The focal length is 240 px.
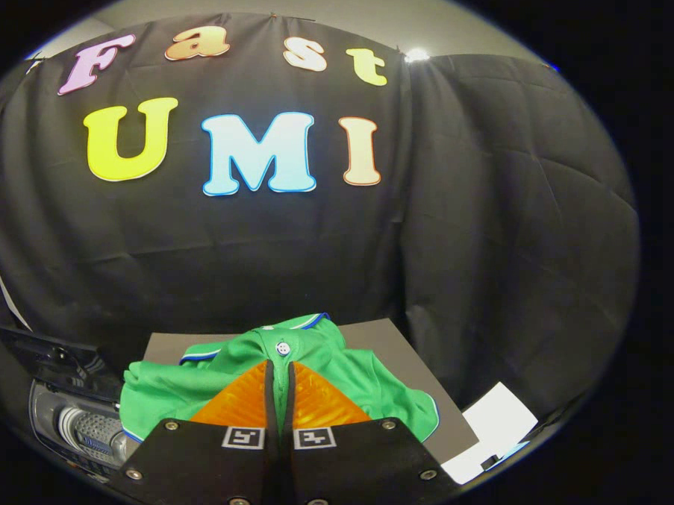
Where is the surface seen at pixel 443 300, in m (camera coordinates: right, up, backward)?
(0.435, -0.208, -0.898)

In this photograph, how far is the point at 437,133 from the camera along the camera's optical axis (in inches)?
32.69

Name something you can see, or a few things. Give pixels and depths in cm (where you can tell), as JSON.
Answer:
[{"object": "green shirt", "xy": [340, 371]}, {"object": "grey board", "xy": [392, 342], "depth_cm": 35.2}, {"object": "small washing machine", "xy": [86, 427]}]

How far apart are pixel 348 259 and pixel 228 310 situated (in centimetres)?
51.6

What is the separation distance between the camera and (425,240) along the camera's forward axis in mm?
932

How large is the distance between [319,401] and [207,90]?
2.956 ft

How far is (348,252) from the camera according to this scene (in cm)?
95.6

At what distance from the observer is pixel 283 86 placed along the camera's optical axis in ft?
2.105

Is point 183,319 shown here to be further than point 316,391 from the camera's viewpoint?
Yes

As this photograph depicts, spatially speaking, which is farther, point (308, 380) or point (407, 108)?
point (407, 108)

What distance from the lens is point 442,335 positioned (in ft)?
2.956

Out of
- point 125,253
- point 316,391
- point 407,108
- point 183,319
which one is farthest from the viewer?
point 407,108

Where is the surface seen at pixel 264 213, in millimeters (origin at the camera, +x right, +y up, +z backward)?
(-233, 148, -766)

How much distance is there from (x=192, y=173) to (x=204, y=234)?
23.4cm

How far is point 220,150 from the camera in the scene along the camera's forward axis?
0.642m

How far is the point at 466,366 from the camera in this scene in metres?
0.818

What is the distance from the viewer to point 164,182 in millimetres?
589

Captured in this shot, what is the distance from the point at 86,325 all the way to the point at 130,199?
0.566 m
